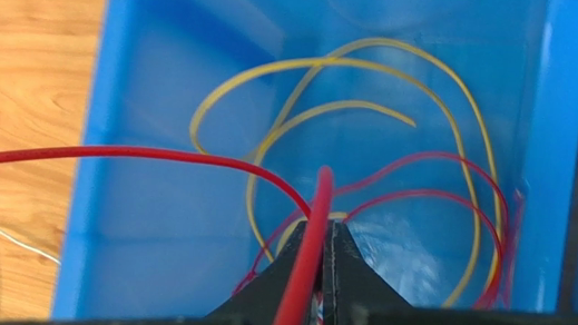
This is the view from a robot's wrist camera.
Ranking the surface at (194,202) and the surface at (547,283) by depth, the farther comes out as the surface at (194,202).
The surface at (335,128) lies at roughly 24.9 centimeters from the camera.
Ranking the surface at (194,86) and the surface at (67,160) by depth, the farther comes out as the surface at (67,160).
